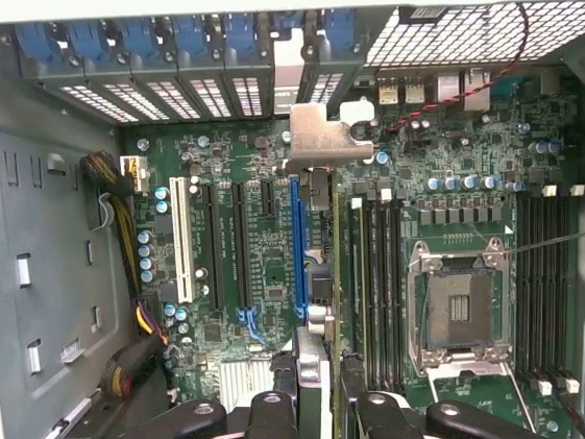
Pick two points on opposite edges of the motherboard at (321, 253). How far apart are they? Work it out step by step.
Real size ≈ 31.5 cm
Edge pixels: (138, 245), (571, 264)
Apparent size = √((571 − 138)² + (264 − 245)²) = 433 px
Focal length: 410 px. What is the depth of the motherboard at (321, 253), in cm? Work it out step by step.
Distance from the camera = focal length × real size / apparent size = 410 × 31.5 / 433 = 29.8 cm
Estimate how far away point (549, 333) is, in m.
0.304
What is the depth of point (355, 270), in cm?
28.5
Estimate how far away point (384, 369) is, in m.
0.302
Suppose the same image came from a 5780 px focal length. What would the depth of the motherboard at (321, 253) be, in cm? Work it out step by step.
Distance from the camera = focal length × real size / apparent size = 5780 × 31.5 / 433 = 420.5 cm
